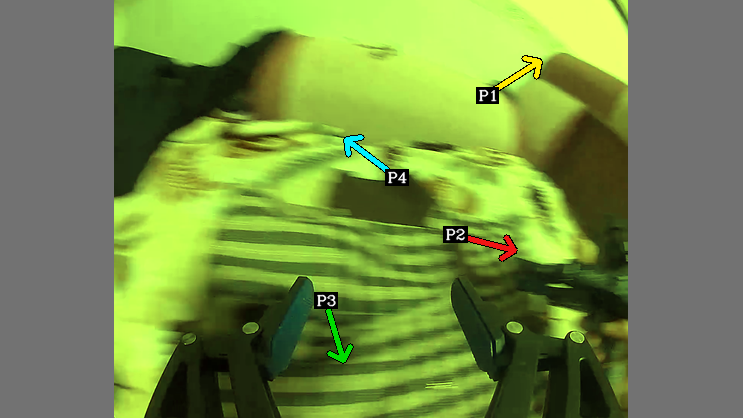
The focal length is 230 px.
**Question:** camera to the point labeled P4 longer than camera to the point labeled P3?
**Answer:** Yes

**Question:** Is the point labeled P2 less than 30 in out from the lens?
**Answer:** Yes

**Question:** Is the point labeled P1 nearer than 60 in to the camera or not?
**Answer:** Yes

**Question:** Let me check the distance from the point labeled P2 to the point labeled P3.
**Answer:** Somewhere around 13.3 in.

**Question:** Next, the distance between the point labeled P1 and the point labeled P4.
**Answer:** Roughly 36.2 in in a straight line.

